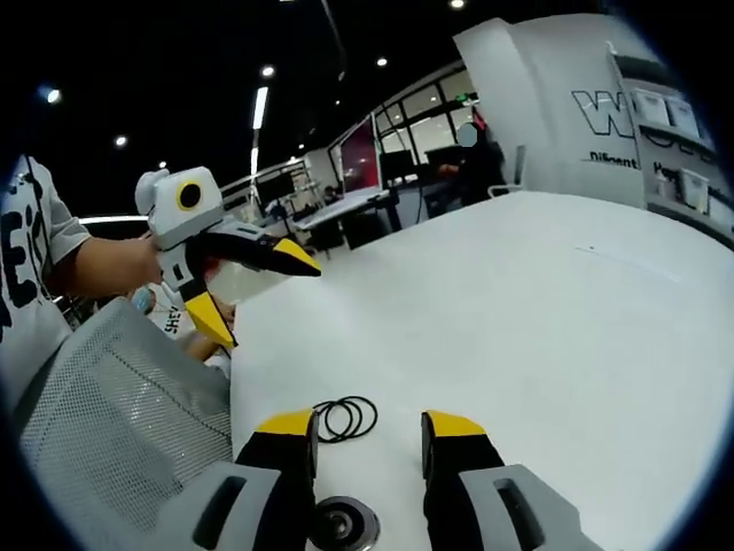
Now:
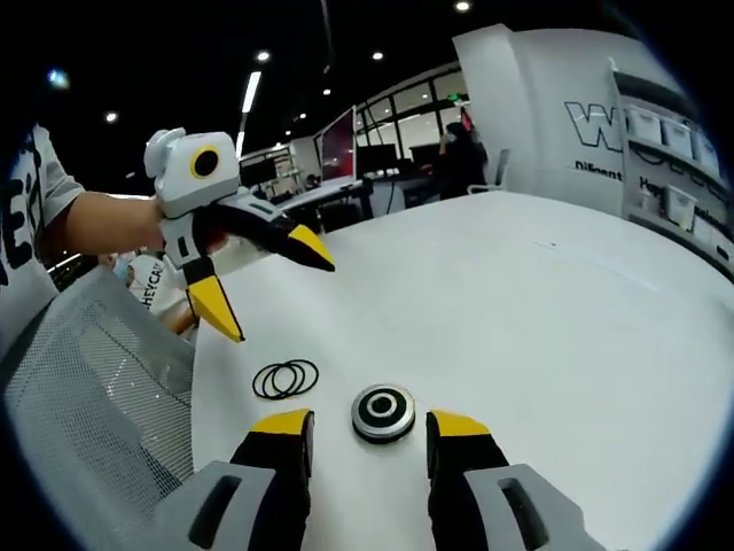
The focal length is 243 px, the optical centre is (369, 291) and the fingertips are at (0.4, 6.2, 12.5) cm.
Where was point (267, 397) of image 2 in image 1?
[322, 440]
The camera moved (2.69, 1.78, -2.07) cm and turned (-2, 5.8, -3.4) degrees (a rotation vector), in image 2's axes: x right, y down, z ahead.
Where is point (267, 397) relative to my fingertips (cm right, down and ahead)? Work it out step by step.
Match in image 1: (322, 440)
Lens distortion: too large to triangulate
Depth by eye ≈ 18.1 cm
Right of the camera ≈ -8.7 cm
Down from the camera ≈ 9.0 cm
From the fingertips = (right, down, depth) − fingertips = (-8.7, 9.0, 18.1) − (0.4, 6.2, 12.5) = (-9.1, 2.8, 5.6) cm
Between the fingers? no
